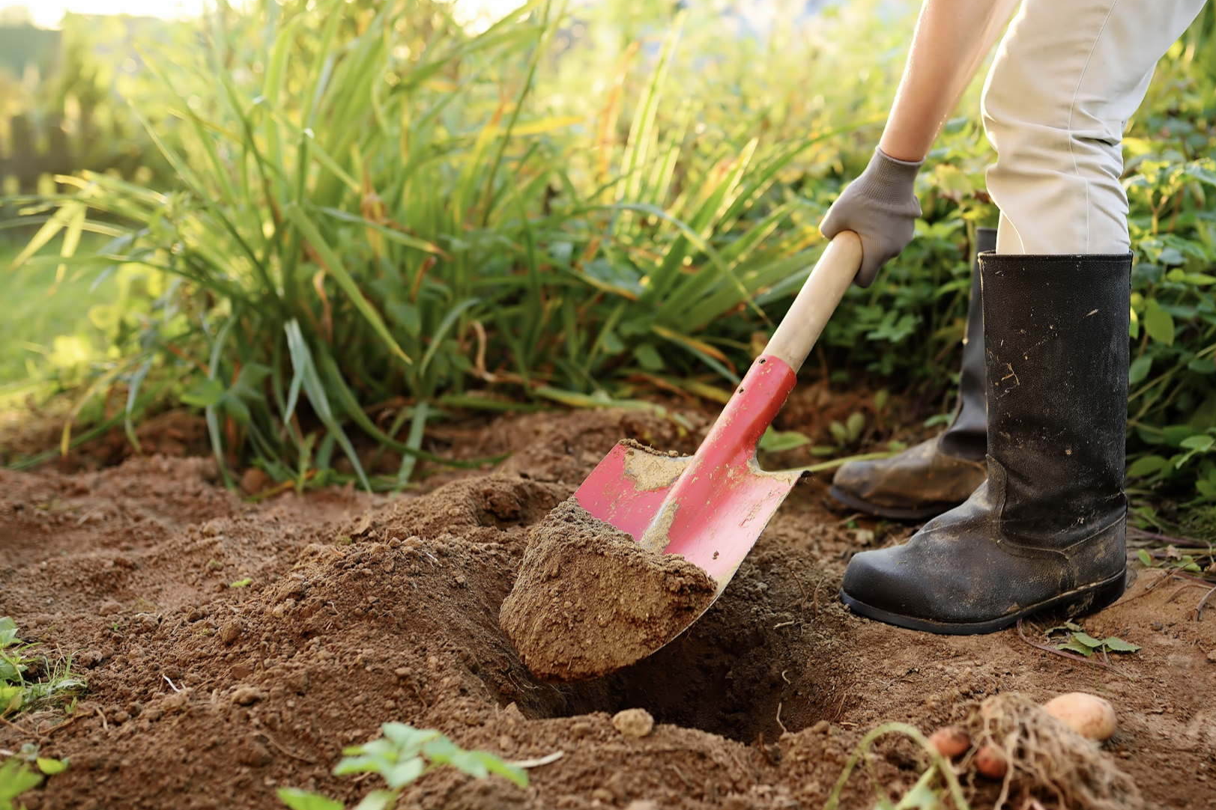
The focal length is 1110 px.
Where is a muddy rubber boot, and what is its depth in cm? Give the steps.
Pixel: (1026, 463)
Edges: (966, 633), (1101, 257)
Size in the image = √((1101 - 966)² + (633 - 257)²) = 400 px
Actual size ≈ 41.4 cm
Distance from the camera = focal length × actual size / size in the image = 1110 × 41.4 / 400 = 114.9 cm
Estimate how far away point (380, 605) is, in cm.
103.0
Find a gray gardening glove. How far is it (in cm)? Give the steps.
Pixel: (876, 212)
Edges: (857, 285), (893, 158)
Size in the image = √((893 - 857)² + (285 - 158)²) = 132 px
Actual size ≈ 14.5 cm
Distance from the camera = focal length × actual size / size in the image = 1110 × 14.5 / 132 = 121.9 cm
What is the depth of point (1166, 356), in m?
1.54
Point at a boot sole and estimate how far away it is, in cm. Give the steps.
Pixel: (1005, 621)
Edges: (847, 606), (1124, 588)
Size in the image = √((1124 - 847)² + (606 - 588)²) = 278 px
Actual size ≈ 29.2 cm
Distance from the camera = focal length × actual size / size in the image = 1110 × 29.2 / 278 = 116.6 cm
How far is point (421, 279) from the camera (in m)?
1.69
